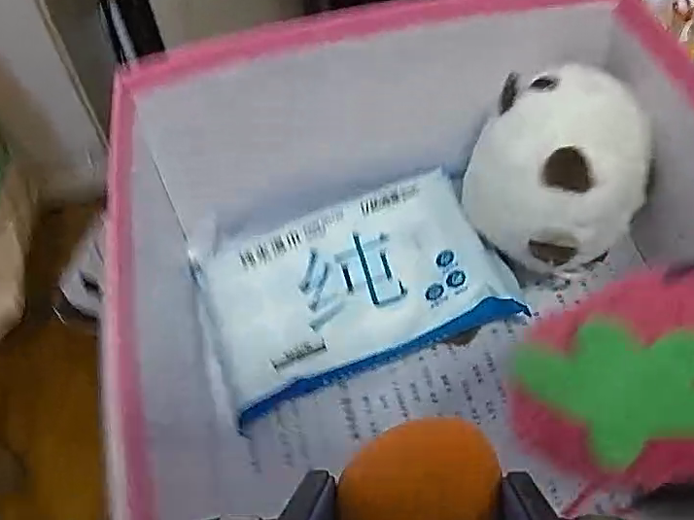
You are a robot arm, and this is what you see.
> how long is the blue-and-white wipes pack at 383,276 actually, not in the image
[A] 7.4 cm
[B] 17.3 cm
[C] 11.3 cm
C
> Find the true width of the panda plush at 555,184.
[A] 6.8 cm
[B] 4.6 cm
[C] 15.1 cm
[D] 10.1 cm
A
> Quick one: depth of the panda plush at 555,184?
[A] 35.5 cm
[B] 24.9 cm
B
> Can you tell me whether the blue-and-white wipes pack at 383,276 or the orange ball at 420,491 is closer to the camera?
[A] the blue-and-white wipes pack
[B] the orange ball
B
